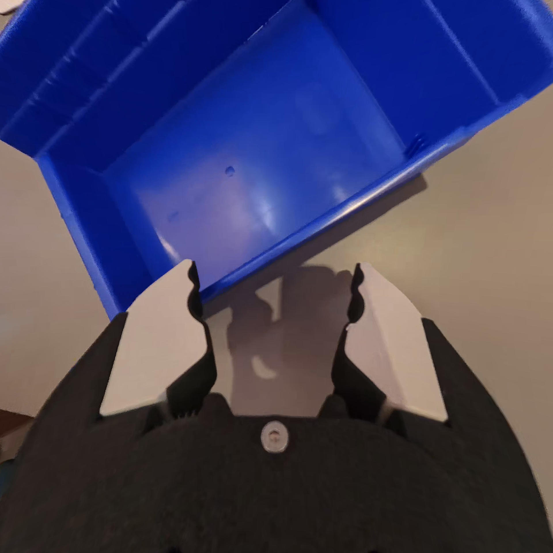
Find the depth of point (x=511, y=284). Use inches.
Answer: 6.5 in
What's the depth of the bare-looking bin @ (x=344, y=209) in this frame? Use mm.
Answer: 98 mm
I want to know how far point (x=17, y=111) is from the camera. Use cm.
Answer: 18.1 cm
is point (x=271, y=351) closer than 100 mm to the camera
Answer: no
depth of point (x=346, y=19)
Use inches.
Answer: 6.5 in
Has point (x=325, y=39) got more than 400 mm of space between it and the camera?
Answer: no
